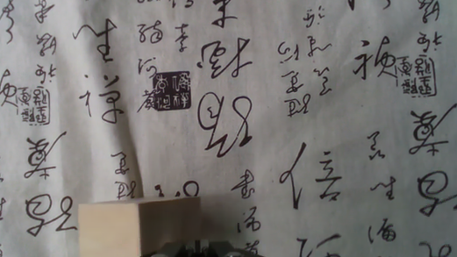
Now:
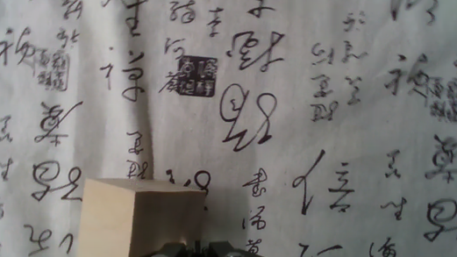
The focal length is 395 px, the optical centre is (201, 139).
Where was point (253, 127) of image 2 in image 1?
[233, 131]
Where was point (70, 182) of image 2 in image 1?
[63, 212]
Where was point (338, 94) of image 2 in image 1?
[308, 87]
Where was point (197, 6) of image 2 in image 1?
[164, 25]
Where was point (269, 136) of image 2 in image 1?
[249, 137]
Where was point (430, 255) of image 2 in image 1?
[430, 230]
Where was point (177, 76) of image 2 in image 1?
[153, 94]
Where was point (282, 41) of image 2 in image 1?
[248, 46]
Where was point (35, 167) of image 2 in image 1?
[27, 202]
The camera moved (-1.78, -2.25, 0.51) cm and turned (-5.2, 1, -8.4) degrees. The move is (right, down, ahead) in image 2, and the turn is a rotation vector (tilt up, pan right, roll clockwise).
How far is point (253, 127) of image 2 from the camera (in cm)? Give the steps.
Match in image 1: (233, 131)
Lens distortion: small
With the camera's turn undone = (233, 131) rotated by (5.2, -1, 8.4) degrees = (230, 99)
Shift in y = 99 - 127 = -28 px
Pixels from centre = 99 - 139 = -40 px
Depth = (focal length * move down - pixels from centre * move ahead) / shift = (395 * (-2.25) - (-40) * 0.51) / (-28) = (-888.75 - (-20.4)) / (-28) = -868.35 / (-28) = 31.0 cm
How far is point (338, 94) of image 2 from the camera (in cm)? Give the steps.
Match in image 1: (308, 87)
Lens distortion: small
With the camera's turn undone = (308, 87) rotated by (5.2, -1, 8.4) degrees = (311, 66)
Shift in y = 66 - 94 = -28 px
Pixels from centre = 66 - 139 = -73 px
Depth = (focal length * move down - pixels from centre * move ahead) / shift = (395 * (-2.25) - (-73) * 0.51) / (-28) = (-888.75 - (-37.23)) / (-28) = -851.52 / (-28) = 30.4 cm
